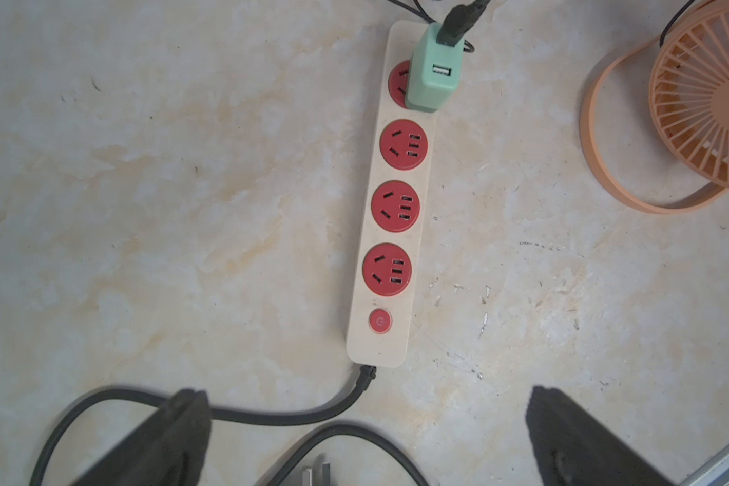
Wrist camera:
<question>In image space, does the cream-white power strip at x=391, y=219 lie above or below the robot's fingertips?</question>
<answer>In the image, the cream-white power strip at x=391, y=219 is above the robot's fingertips.</answer>
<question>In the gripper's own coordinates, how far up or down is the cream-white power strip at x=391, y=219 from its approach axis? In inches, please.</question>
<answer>Move the gripper 1.5 inches down.</answer>
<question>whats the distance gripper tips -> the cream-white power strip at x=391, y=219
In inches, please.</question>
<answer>Estimated at 6.6 inches.</answer>
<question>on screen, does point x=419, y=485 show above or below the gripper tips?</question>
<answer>Point x=419, y=485 appears below the gripper tips in the photo.</answer>
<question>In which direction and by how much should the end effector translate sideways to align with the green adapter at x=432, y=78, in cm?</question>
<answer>Around 4.7 centimeters right.</answer>
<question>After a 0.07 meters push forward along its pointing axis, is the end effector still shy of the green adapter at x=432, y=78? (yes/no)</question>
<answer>yes</answer>
